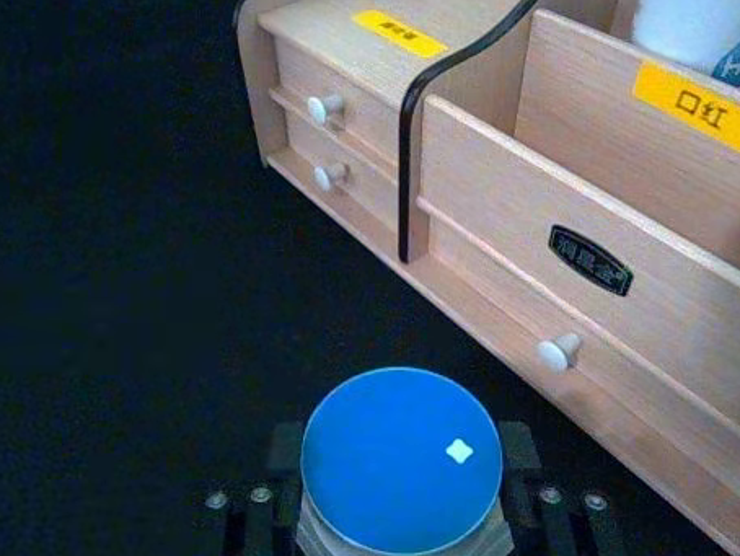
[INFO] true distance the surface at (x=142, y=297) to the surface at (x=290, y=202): 0.087 m
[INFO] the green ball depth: green ball not visible
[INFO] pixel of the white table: white table not visible
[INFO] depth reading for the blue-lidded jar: 0.153 m
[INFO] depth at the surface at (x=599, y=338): 0.219 m
